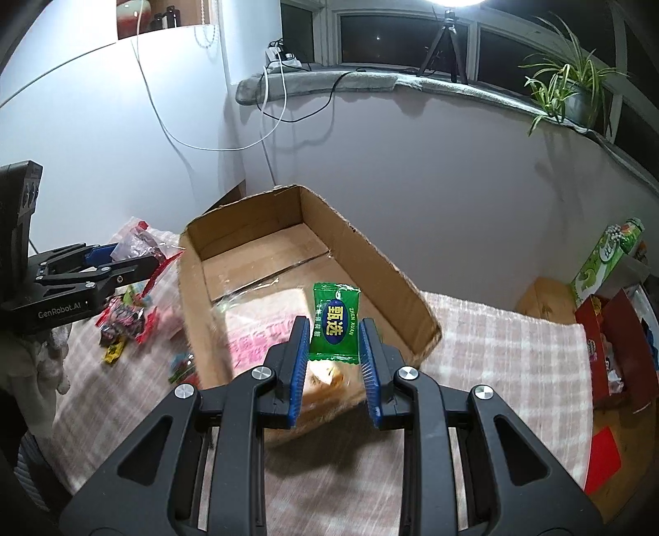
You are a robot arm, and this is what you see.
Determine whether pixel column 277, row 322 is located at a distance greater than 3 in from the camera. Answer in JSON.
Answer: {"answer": true}
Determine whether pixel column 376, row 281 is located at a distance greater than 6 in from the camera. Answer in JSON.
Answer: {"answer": true}
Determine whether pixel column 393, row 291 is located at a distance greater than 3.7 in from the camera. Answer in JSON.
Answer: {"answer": true}
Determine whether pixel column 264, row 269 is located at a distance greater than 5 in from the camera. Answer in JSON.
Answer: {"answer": true}
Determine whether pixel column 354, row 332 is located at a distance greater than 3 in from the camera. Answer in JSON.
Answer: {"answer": true}
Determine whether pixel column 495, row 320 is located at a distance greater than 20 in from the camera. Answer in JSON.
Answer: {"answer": false}
